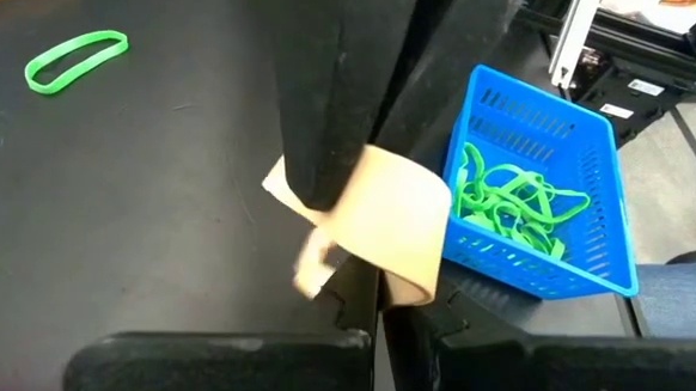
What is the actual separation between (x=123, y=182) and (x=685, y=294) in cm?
64.0

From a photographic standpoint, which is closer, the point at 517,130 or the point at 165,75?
the point at 165,75

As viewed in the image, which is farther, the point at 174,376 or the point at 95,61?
the point at 95,61

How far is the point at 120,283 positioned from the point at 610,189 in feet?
0.988

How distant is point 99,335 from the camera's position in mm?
184

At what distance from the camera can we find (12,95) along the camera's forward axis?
0.801ft

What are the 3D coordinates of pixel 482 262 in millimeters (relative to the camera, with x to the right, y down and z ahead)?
(82, 41, 237)

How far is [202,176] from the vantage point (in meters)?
0.246

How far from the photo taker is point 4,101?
0.241 meters

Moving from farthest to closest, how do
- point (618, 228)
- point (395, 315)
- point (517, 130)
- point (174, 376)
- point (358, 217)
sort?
point (517, 130), point (618, 228), point (395, 315), point (358, 217), point (174, 376)

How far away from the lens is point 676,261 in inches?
25.23

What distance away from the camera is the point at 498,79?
0.951 feet

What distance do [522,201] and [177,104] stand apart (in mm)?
257

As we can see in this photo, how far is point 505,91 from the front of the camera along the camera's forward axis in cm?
29.5

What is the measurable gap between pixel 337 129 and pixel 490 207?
23.5cm

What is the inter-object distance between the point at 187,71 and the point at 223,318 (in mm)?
193

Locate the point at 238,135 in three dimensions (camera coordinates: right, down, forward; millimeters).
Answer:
(-77, -42, 271)

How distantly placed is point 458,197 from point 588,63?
416mm

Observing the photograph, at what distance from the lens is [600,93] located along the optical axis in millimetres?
518

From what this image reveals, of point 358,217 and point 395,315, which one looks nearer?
point 358,217

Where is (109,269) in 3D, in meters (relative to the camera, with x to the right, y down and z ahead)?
(-0.127, 0.039, 0.201)

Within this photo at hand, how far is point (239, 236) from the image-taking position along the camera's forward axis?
23.0cm

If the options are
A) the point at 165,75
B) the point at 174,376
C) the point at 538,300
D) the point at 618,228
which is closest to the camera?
the point at 174,376
